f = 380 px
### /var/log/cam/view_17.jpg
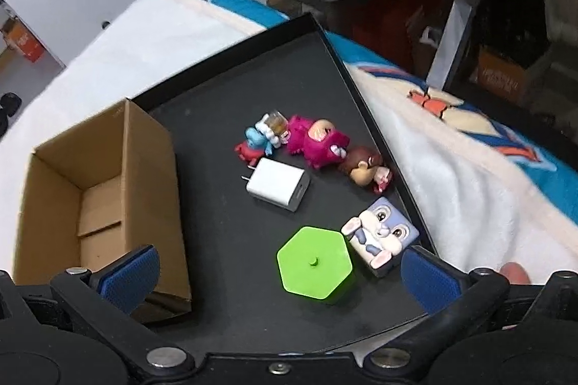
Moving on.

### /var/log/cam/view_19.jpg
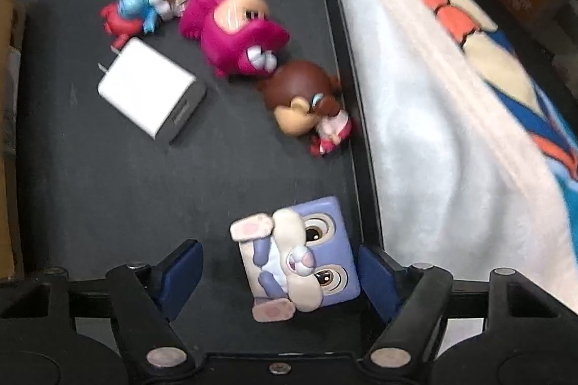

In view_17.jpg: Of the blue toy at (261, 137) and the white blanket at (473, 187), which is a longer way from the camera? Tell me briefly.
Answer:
Probably the blue toy.
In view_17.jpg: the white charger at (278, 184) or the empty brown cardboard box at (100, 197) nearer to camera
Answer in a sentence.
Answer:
It's the white charger.
